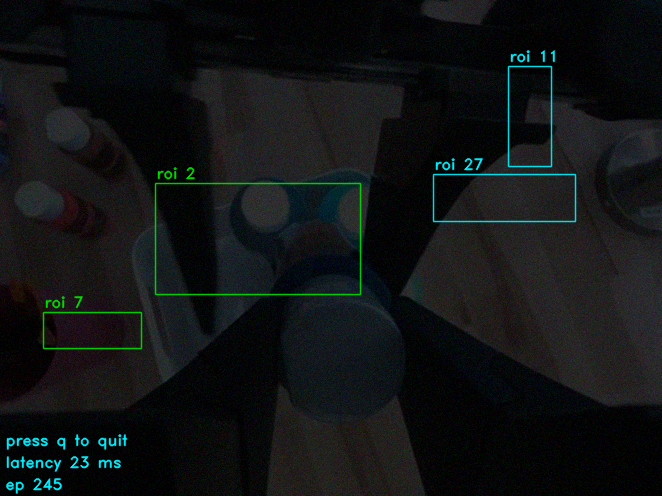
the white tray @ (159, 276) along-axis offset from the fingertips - 246 mm.
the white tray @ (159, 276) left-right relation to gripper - Left.
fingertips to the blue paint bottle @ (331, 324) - 22 mm.
